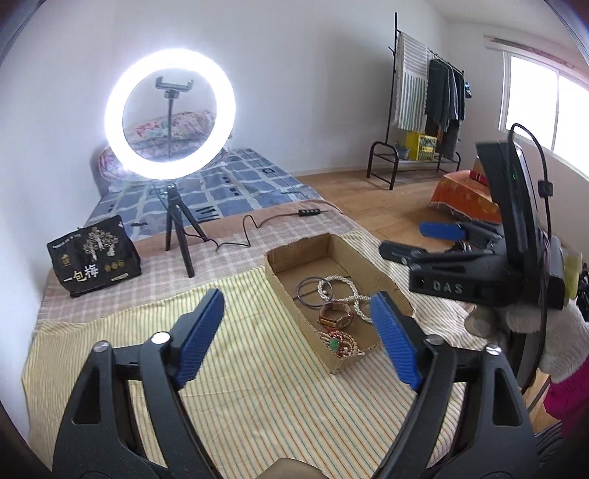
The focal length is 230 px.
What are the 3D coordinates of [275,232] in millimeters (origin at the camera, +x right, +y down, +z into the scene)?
(-53, -1, 620)

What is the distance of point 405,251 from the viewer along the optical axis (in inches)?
6.79

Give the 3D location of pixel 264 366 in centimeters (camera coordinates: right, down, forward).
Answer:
(-4.8, 20.4, 30.1)

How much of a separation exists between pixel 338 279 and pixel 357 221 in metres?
0.965

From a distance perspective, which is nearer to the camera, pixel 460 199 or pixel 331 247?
pixel 331 247

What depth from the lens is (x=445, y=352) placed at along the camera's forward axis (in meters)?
0.062

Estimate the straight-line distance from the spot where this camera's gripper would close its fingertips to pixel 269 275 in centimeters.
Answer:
30.6

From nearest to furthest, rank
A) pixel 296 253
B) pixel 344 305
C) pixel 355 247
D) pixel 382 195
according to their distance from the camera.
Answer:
pixel 344 305 < pixel 296 253 < pixel 355 247 < pixel 382 195

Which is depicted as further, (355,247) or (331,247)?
(355,247)

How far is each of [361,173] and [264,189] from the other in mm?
1528

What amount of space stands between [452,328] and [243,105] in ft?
5.698

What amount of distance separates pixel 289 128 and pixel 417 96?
1.268 m

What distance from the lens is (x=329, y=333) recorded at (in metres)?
0.344

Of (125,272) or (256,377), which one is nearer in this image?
(256,377)

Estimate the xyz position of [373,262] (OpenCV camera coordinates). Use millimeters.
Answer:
(184, 71, 514)

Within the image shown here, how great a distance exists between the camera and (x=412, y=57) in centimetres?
136.6

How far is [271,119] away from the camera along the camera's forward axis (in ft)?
5.312

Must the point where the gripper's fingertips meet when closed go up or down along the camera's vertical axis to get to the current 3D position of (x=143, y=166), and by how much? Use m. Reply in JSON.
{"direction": "up", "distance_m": 0.163}

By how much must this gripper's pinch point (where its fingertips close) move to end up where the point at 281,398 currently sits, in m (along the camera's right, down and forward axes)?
(-0.020, 0.200, 0.129)

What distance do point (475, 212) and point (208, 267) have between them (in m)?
1.662

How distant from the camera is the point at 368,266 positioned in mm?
428

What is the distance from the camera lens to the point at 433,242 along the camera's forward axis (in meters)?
1.192

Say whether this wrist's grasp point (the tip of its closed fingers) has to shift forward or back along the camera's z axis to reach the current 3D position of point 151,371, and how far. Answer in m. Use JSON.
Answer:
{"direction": "back", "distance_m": 0.078}

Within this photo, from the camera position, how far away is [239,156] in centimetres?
140.6

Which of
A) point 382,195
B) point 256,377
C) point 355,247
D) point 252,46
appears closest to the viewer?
point 256,377

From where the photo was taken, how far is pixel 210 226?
24.82 inches

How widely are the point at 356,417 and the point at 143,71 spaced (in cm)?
64.0
